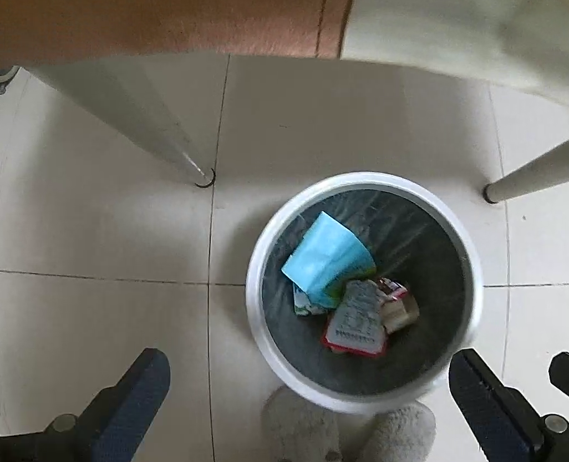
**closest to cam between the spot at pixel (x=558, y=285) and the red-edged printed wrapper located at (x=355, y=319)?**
the red-edged printed wrapper located at (x=355, y=319)

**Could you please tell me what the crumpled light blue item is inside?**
The round bin

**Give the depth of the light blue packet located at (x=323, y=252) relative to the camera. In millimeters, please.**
344 millimeters

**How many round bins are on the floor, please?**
There is one round bin on the floor.

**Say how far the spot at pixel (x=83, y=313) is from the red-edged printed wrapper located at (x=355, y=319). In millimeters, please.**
462 millimeters

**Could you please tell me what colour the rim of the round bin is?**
The rim of the bin is white.

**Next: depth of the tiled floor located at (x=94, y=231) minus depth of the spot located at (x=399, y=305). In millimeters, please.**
151 millimeters

